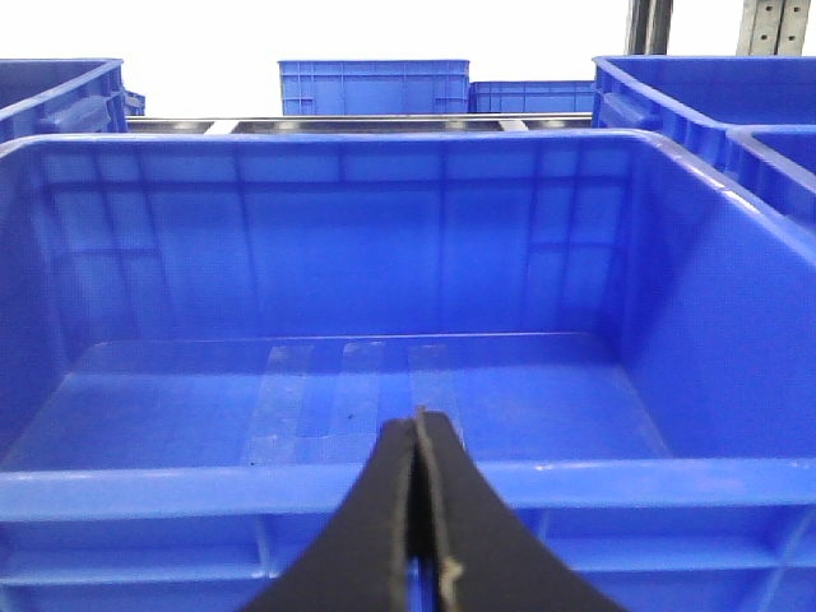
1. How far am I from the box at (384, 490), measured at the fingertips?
~31mm
